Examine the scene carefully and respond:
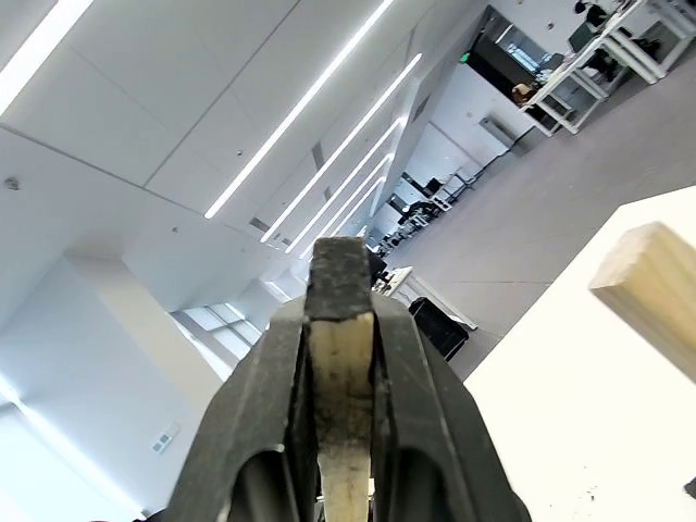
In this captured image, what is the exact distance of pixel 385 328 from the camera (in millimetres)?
71

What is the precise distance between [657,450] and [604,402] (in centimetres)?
8.9

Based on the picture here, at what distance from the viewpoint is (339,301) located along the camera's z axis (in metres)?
0.073

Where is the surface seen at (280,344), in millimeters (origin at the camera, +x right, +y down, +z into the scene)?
(-14, 13, 70)

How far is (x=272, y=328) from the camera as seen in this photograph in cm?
7.4

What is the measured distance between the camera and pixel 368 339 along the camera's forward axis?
0.070 meters

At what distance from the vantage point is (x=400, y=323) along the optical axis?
7.3cm

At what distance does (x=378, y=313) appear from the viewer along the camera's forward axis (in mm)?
76

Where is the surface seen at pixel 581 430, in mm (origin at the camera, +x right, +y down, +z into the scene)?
(275, 173, 384)

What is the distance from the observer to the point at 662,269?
0.133 metres

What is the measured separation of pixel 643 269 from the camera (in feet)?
0.437

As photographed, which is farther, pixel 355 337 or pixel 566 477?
pixel 566 477

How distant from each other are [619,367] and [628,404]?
58 millimetres

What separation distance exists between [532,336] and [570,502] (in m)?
0.317

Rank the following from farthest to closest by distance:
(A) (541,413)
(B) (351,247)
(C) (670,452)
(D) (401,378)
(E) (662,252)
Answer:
(A) (541,413), (C) (670,452), (E) (662,252), (B) (351,247), (D) (401,378)

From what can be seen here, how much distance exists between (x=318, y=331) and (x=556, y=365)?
547mm

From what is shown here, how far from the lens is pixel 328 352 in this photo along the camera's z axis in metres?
0.071

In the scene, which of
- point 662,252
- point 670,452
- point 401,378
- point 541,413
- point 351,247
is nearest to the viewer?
point 401,378

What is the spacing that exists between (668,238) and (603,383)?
35.5 centimetres

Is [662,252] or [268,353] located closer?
[268,353]

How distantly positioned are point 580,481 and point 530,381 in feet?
0.627

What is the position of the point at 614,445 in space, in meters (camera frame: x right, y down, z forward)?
(0.277, 0.168, 0.337)

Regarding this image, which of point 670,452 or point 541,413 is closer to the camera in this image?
point 670,452
